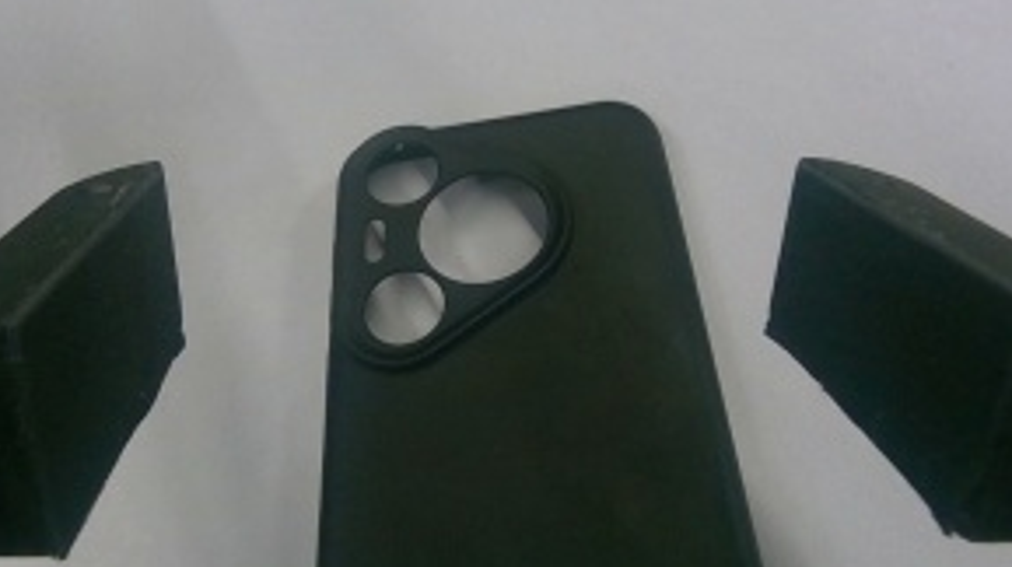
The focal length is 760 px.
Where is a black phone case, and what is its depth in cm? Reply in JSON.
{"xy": [534, 509], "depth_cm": 13.6}
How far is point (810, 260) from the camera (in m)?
0.09
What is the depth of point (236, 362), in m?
0.18
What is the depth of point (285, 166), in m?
0.21
